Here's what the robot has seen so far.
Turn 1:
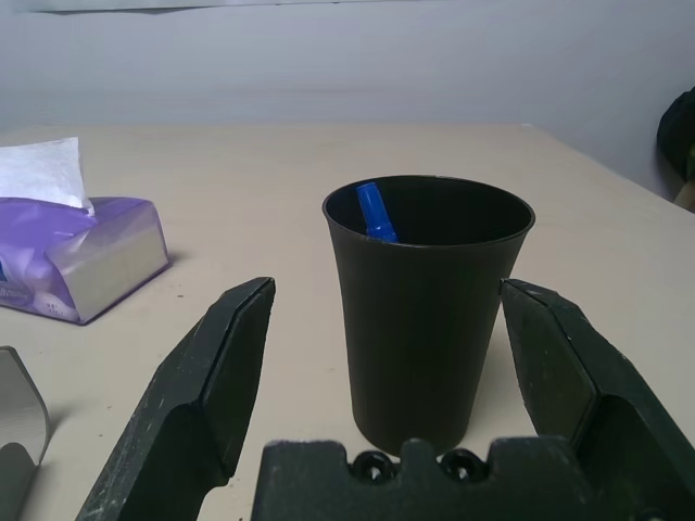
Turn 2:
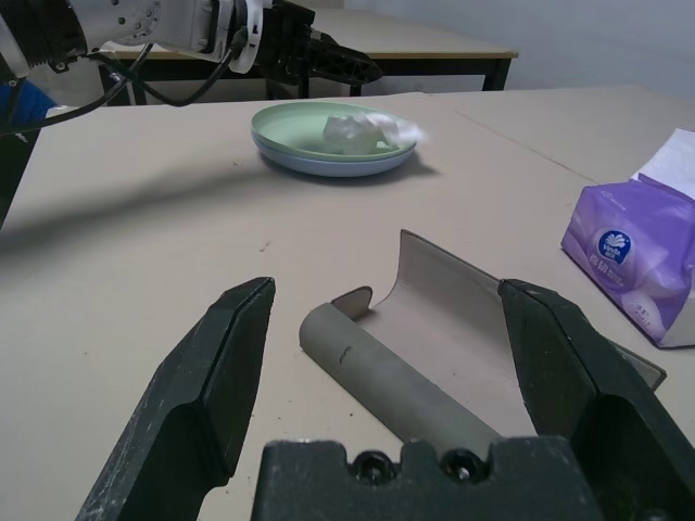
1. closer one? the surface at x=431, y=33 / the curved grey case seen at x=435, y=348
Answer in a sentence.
The curved grey case seen at x=435, y=348 is closer.
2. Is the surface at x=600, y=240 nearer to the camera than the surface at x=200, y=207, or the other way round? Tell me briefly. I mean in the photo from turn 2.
The surface at x=600, y=240, I think.
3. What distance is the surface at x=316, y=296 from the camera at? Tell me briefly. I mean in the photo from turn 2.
29.1 cm, roughly.
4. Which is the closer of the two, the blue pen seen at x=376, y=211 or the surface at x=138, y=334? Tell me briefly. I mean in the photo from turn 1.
Should be the blue pen seen at x=376, y=211.
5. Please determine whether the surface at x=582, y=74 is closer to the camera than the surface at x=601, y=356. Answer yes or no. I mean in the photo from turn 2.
no
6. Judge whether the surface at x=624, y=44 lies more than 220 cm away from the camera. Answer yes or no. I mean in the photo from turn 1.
no
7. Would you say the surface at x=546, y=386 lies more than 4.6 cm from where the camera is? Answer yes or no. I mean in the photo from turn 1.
yes
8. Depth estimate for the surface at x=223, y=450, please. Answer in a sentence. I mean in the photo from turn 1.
I'd say 8.4 cm.
